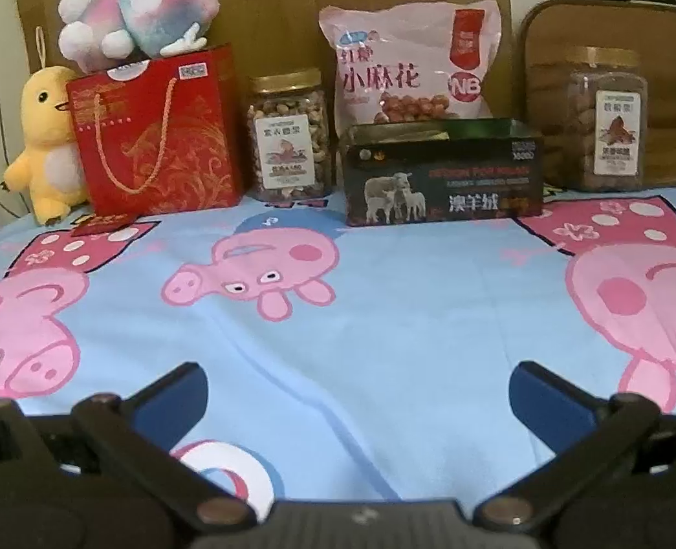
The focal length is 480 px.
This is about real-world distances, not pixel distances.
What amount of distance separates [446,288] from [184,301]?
0.212 meters

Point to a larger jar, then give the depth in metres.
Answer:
(592, 121), 0.469 metres

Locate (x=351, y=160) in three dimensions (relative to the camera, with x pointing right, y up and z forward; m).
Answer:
(0.013, 0.109, 0.455)

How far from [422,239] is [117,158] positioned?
391mm

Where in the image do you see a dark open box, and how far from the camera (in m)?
[444,179], 0.454 m

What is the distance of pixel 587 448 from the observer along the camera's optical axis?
0.232 feet

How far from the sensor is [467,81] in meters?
0.551

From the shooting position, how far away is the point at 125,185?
0.573 metres

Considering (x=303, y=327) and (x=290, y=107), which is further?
(x=290, y=107)

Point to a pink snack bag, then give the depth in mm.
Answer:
(411, 66), 551 mm

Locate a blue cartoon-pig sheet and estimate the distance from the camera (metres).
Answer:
[418, 302], 0.352 metres

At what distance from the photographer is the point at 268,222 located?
518mm

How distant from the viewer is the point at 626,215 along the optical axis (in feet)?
1.443

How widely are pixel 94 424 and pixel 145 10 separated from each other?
0.556 m

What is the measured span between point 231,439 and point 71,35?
516 millimetres

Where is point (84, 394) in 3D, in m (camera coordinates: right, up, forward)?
(-0.175, -0.084, 0.293)

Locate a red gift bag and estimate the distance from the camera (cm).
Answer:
[156,134], 53.9 cm

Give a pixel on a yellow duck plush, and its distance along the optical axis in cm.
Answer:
[46,143], 55.7 cm

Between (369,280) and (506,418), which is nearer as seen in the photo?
(506,418)

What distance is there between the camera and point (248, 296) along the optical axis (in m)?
0.384

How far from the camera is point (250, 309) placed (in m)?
0.366

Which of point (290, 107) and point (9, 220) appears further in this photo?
point (9, 220)

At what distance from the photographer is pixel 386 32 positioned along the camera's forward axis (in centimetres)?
55.1
